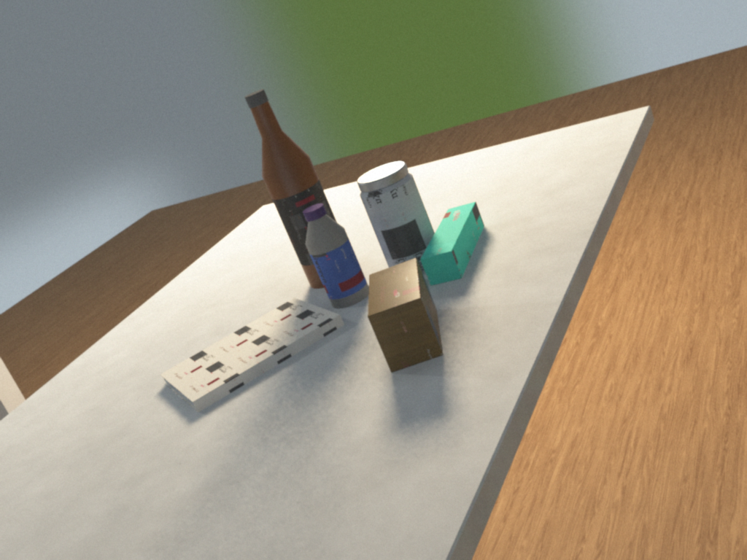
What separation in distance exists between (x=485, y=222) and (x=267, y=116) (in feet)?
1.18

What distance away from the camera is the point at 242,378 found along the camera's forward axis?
44.34 inches

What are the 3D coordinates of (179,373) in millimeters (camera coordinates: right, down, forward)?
(-260, 126, 1205)

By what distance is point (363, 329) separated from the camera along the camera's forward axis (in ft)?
3.77

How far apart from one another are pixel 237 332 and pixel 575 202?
515 mm

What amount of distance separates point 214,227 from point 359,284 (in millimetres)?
4807

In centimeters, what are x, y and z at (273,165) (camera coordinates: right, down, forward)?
(-14.4, -16.4, 129.1)

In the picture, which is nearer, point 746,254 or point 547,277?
point 547,277

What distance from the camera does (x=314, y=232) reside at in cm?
121.3

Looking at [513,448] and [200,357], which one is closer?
[513,448]

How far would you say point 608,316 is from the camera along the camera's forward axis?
9.059 feet

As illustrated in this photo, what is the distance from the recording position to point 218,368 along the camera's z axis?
3.835 ft

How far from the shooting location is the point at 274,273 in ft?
4.97

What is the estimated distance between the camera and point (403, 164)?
4.051ft

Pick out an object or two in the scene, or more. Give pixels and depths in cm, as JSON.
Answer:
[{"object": "box", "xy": [452, 244], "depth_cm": 118.6}, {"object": "bottle", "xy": [334, 259], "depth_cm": 121.6}]

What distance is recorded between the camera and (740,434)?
2.02m

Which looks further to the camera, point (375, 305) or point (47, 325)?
point (47, 325)

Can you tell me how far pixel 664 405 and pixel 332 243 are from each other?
1331 millimetres
